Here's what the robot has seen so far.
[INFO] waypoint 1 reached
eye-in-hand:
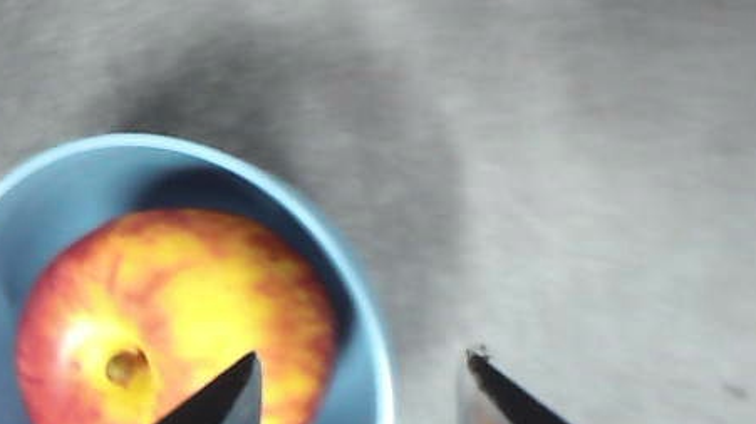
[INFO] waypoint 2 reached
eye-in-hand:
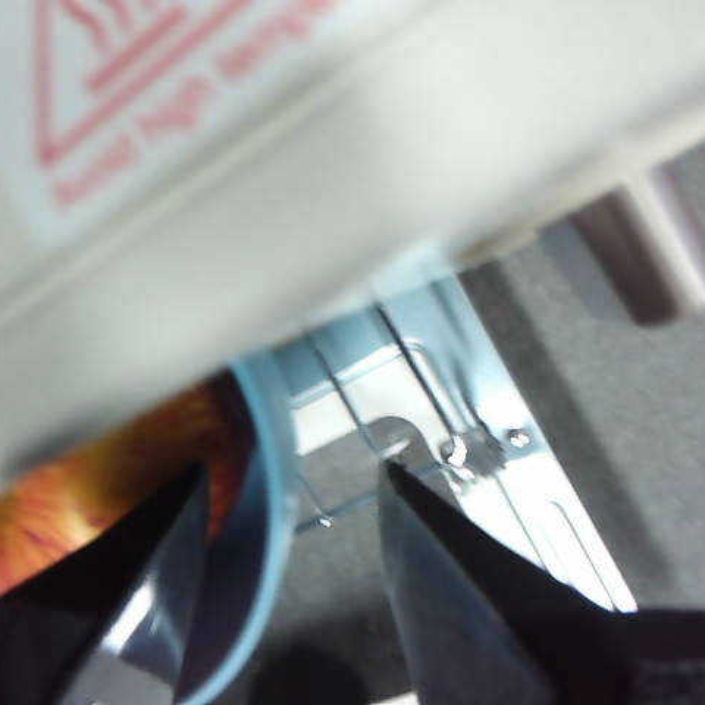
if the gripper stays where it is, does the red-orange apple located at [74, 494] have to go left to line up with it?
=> No.
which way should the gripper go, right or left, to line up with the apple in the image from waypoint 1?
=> Left.
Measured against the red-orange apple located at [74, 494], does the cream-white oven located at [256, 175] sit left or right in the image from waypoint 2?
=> Right.
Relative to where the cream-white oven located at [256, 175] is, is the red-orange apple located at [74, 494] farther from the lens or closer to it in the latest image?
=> Farther.
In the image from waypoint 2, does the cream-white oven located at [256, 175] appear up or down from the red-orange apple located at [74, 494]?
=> Up.
